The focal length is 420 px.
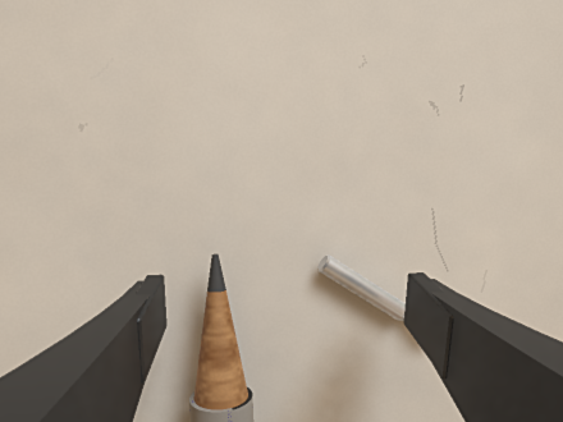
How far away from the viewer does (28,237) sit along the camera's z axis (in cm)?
12.1

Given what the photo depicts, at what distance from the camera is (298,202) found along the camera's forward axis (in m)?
0.14

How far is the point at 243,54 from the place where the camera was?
132 mm

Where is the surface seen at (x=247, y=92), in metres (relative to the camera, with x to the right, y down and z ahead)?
(-0.011, -0.037, 0.133)

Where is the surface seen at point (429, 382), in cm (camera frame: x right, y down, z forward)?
(5.1, 6.0, 15.0)

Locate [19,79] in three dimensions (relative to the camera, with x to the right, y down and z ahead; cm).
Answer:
(-7.6, -3.8, 11.9)

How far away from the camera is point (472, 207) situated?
5.94 inches

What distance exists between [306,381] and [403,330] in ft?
0.12

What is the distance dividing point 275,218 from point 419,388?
78 millimetres

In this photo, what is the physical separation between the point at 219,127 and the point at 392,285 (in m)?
0.08

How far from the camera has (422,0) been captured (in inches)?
5.68

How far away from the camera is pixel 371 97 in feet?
0.47

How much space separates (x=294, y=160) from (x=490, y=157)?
2.75 inches

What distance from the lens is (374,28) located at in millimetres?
141

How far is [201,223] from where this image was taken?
5.17 inches

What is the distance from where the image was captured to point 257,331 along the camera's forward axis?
13.6cm

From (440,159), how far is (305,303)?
67 millimetres
